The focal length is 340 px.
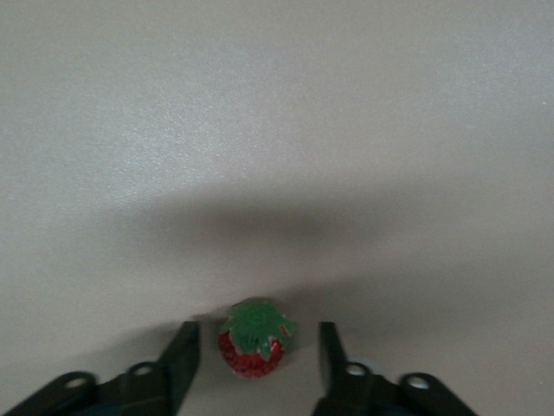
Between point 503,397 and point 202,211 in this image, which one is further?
point 503,397

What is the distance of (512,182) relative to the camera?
0.175 meters

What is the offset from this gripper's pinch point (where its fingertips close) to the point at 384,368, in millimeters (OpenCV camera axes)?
(65, 20, 11)

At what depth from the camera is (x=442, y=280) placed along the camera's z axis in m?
0.175

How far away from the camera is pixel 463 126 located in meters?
0.169

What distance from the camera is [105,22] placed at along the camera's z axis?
0.477 ft

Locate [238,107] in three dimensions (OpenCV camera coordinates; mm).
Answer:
(-19, -48, 155)

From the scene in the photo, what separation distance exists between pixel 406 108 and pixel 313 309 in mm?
110

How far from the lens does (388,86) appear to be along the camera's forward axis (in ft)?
0.534

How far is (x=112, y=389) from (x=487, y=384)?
189 millimetres

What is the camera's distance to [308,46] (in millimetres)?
157

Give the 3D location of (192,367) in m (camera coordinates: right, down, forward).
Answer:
(-0.039, 0.069, 0.148)

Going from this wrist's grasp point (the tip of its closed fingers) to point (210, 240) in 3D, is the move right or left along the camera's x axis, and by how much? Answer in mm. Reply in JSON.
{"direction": "left", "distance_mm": 22}

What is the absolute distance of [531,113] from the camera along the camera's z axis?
173 mm

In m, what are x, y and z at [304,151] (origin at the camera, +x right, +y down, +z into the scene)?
(0.012, -0.029, 0.161)

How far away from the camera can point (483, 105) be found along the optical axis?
0.557 ft

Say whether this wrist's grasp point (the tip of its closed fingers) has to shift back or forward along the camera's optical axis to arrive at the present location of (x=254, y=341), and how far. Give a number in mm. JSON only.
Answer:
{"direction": "back", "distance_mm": 20}

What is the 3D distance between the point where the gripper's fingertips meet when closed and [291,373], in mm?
26

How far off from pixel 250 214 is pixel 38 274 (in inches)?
3.92

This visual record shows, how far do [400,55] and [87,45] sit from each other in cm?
14.4

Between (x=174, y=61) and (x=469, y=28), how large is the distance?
0.475ft

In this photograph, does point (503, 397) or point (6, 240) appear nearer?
point (6, 240)

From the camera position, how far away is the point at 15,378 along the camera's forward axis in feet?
0.502

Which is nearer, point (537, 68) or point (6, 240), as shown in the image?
point (6, 240)

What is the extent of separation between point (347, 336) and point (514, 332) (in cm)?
9.5
